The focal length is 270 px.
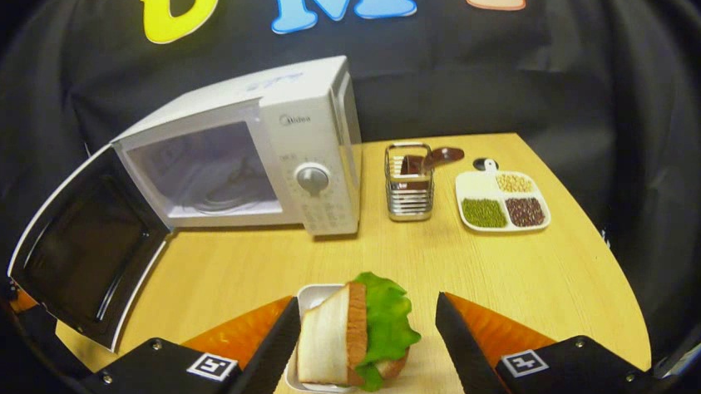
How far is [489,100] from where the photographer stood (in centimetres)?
54.9

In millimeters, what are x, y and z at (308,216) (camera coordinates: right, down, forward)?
(-61, 33, 384)

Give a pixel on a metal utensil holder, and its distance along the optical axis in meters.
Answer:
(408, 183), 0.373 meters

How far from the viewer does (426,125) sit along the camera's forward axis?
2.004ft

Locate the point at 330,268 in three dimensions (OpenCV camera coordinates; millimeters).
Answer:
(-30, 119, 373)

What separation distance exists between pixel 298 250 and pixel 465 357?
1.157 ft

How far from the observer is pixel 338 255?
0.39 meters

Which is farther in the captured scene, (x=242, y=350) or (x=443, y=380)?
(x=443, y=380)

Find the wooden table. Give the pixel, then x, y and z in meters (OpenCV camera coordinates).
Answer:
[540, 282], at (0.254, 0.135, 0.272)

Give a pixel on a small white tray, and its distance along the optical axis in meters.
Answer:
[309, 297], 0.315 meters

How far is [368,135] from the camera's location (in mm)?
637

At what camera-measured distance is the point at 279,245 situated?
429 mm

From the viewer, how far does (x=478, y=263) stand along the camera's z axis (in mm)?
326

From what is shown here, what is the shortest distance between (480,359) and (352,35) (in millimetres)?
652

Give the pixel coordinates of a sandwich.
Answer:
(352, 333)

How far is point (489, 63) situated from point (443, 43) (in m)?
0.13

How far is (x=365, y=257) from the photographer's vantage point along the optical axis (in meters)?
0.38

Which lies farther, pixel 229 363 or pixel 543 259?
pixel 543 259

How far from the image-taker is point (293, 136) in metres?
0.29

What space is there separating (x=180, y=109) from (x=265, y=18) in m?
0.35

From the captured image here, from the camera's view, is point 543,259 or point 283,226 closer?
point 543,259
